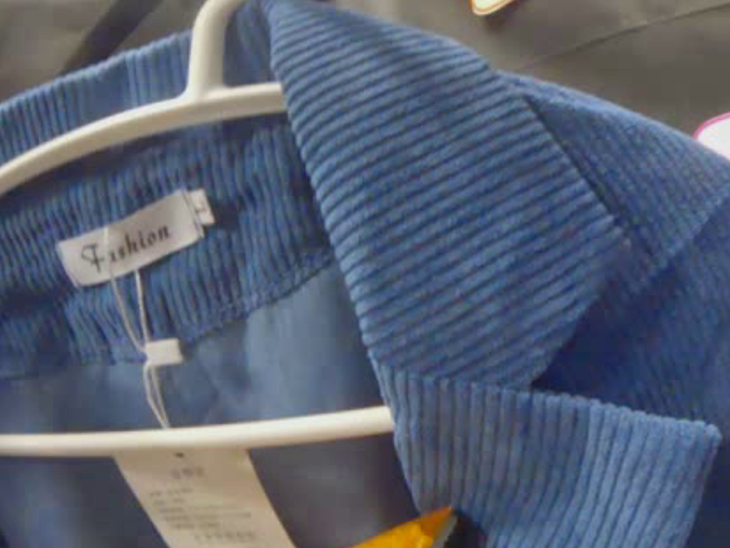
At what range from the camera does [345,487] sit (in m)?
0.15

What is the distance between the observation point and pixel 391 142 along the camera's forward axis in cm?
12.2

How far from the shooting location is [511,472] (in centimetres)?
11.8

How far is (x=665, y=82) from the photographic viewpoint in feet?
1.57

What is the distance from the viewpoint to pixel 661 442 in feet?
0.32

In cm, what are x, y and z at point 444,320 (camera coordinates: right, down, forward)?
(1.7, 1.1, 11.9)

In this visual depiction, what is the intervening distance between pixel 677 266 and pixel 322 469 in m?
0.12

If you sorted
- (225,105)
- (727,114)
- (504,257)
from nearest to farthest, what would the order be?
1. (504,257)
2. (225,105)
3. (727,114)

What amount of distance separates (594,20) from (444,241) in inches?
22.37

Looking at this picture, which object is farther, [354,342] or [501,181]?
[354,342]

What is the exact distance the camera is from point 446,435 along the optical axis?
0.12m

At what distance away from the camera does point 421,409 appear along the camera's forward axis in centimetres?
12.2

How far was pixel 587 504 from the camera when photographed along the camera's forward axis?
10.8 cm

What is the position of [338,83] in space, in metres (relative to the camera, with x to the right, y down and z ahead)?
(-0.009, -0.049, 0.125)

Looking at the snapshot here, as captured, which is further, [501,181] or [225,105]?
[225,105]

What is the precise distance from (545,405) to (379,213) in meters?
0.06

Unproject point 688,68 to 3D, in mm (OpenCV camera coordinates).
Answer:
(299, -239, 453)

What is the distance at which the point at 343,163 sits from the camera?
0.12 metres

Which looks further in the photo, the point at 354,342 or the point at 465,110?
the point at 354,342

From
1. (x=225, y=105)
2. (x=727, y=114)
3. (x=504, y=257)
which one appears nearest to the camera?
(x=504, y=257)

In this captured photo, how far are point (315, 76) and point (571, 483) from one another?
0.12 meters

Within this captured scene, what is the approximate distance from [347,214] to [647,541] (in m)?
0.10
